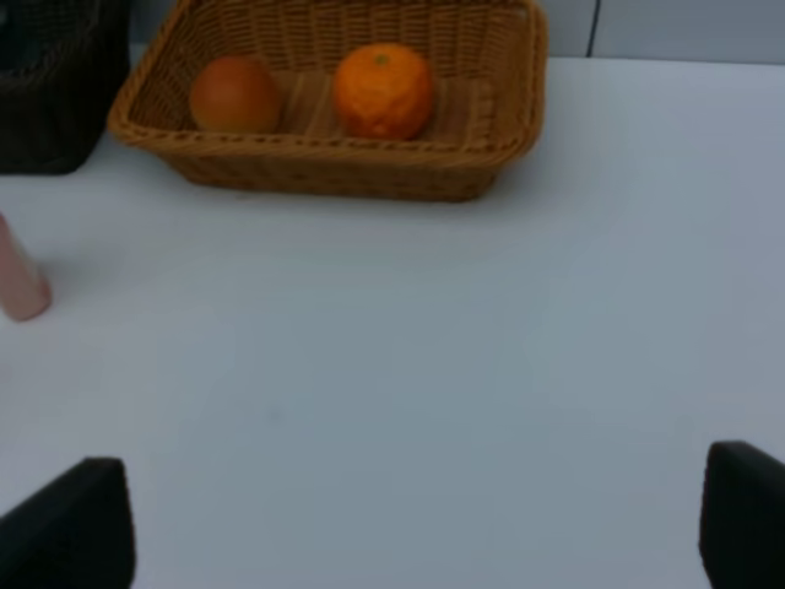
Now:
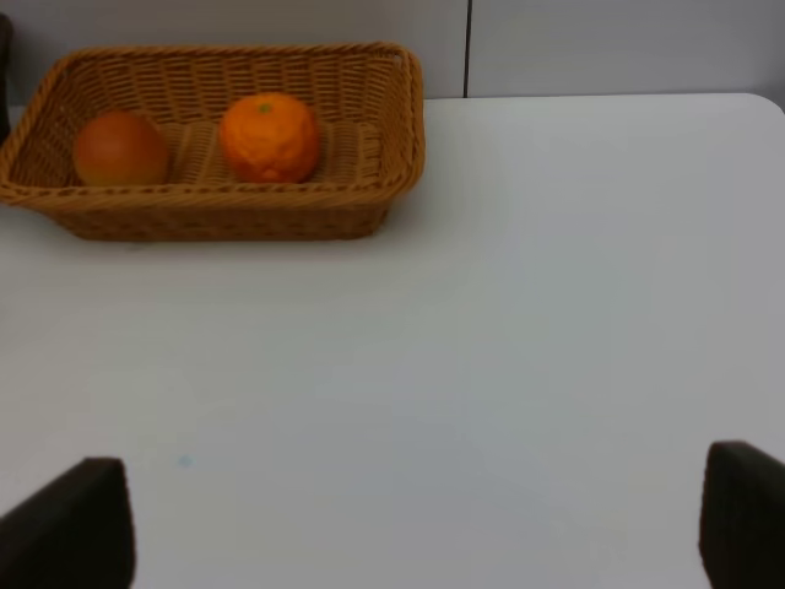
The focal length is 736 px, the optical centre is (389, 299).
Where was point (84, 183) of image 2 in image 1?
[198, 127]
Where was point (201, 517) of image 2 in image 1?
[289, 469]
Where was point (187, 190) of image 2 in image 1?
[298, 142]
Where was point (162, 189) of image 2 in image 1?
[274, 139]
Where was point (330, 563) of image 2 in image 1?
[411, 532]
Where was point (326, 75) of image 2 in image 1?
[446, 27]
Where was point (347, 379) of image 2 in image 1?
[442, 348]
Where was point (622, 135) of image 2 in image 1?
[762, 109]
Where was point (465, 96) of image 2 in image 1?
[591, 55]
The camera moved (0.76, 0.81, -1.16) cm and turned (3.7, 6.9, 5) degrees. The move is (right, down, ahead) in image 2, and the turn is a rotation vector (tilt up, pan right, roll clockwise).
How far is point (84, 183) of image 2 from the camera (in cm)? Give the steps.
Same point in image 1: (198, 127)
Lens distortion: small
Without the rotation = (198, 127) rotated by (-3.7, -6.9, -5) degrees = (90, 192)
Shift in y = 192 - 183 = 9 px, too small to triangulate
Depth by eye ~ 55.4 cm
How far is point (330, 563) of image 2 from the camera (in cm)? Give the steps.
Same point in image 1: (411, 532)
Lens distortion: small
Without the rotation = (411, 532) rotated by (-3.7, -6.9, -5) degrees = (345, 587)
Shift in y = 587 - 563 = 24 px
Pixels from centre = 587 - 299 = 288 px
Depth = (focal length * move down - pixels from centre * move ahead) / shift = (736 * 0.81 - 288 * (-1.16)) / 24 = (596.16 - (-334.08)) / 24 = 930.24 / 24 = 38.8 cm
